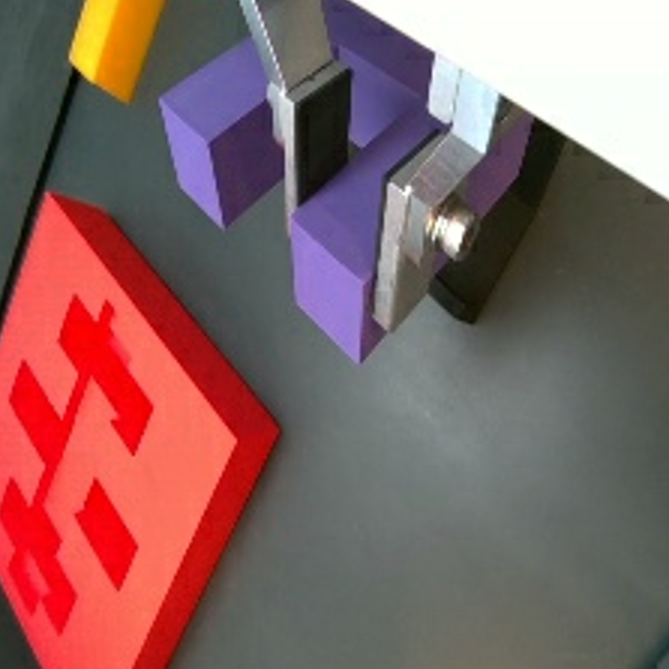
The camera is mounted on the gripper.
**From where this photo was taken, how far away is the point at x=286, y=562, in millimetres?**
324 millimetres

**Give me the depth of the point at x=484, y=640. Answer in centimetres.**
26.7 centimetres

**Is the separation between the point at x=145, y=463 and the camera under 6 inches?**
no

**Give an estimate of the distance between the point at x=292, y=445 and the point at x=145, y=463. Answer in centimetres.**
10.0 centimetres

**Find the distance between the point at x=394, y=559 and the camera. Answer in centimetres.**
29.1 centimetres

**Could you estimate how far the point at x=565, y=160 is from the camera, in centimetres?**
25.7 centimetres

